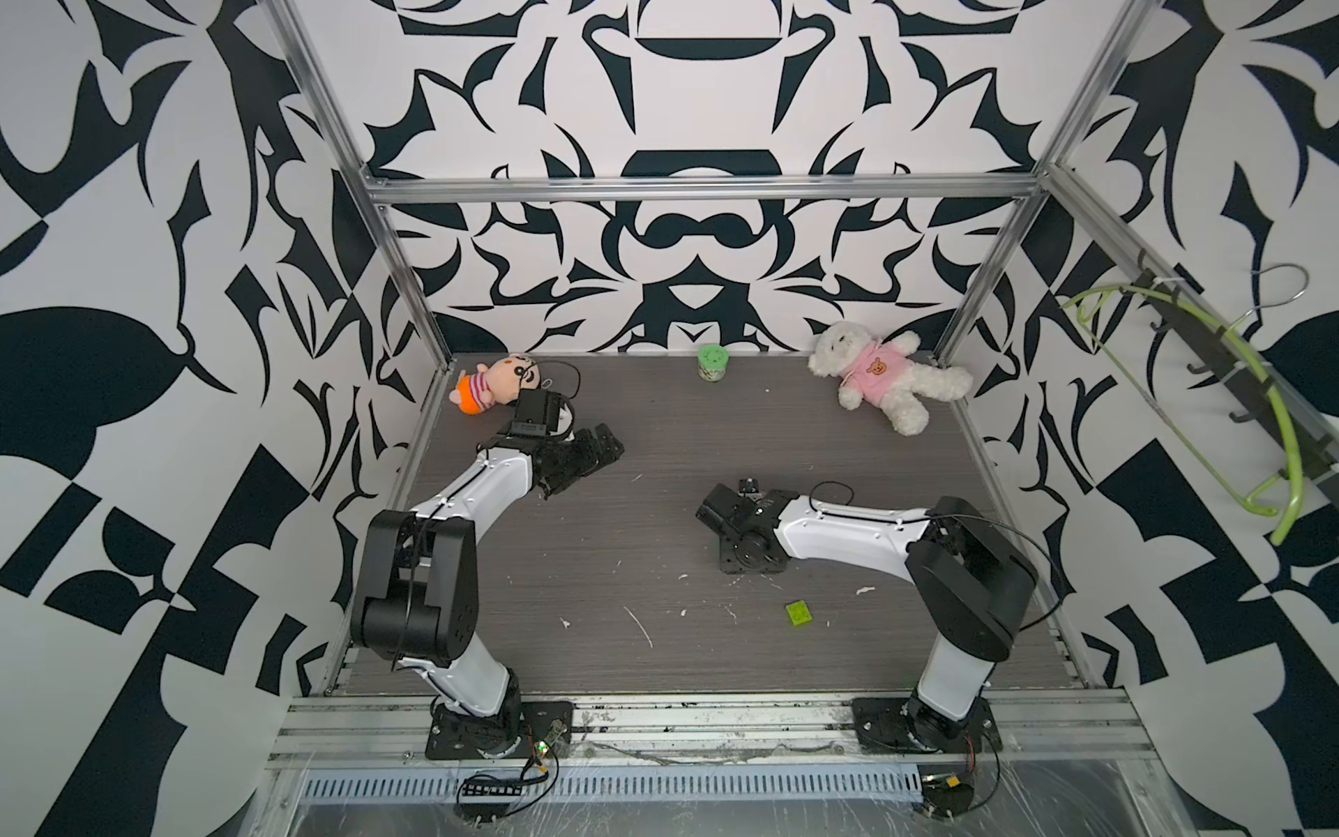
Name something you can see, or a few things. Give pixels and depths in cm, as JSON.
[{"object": "green lidded plastic jar", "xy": [713, 358], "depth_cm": 115.5}, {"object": "aluminium front rail", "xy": [1056, 732], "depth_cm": 77.1}, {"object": "white teddy bear pink shirt", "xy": [880, 374], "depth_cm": 108.9}]
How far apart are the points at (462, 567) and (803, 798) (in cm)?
57.7
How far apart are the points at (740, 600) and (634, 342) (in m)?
0.63
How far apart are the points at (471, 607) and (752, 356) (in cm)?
88.6
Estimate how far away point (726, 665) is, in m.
0.81
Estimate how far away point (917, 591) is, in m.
0.49
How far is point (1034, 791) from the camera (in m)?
0.71
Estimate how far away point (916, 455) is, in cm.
104.2
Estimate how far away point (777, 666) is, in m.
0.81
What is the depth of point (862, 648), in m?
0.83
